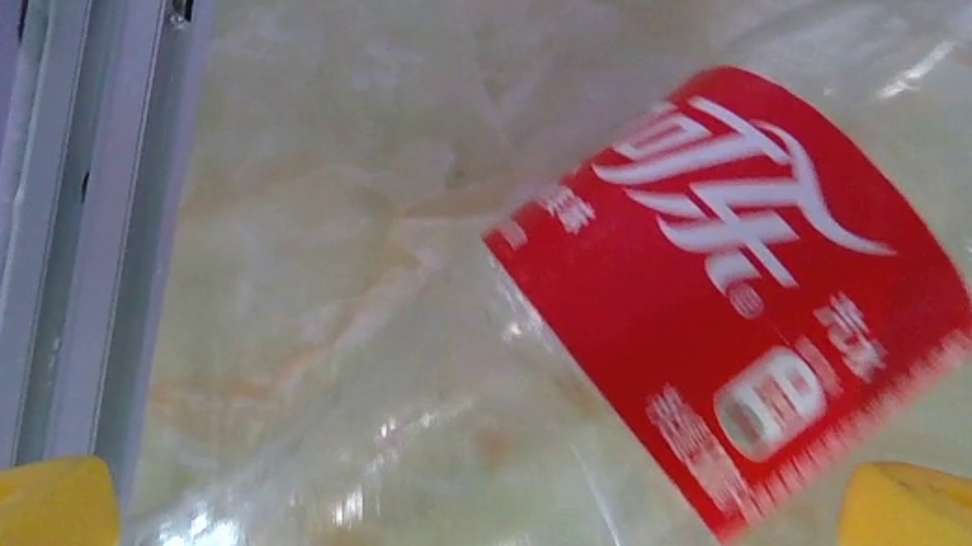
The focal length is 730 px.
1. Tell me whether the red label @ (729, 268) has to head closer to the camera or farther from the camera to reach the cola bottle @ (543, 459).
Farther.
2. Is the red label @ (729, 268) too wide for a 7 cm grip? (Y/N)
N.
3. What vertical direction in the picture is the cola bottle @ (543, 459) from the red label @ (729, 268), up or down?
Down.
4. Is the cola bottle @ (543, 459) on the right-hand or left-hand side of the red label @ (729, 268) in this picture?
Left.
